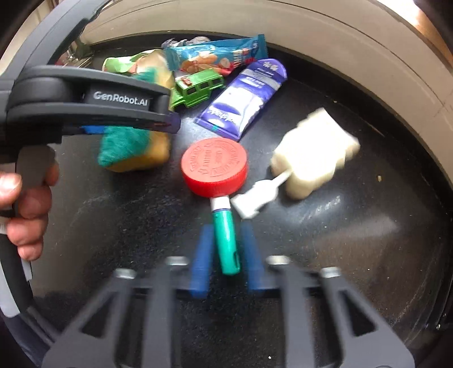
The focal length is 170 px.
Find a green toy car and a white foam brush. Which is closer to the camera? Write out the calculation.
Green toy car: at (198, 87), depth ≈ 17.1 cm
White foam brush: at (309, 158), depth ≈ 12.0 cm
Compare the depths: 12.0 < 17.1
Closer to the camera: white foam brush
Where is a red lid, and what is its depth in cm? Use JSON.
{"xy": [215, 166], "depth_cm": 12.5}
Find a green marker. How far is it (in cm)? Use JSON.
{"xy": [225, 240], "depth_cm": 11.4}
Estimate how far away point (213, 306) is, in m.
0.11
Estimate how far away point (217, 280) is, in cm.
11.7
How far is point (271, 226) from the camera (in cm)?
13.1
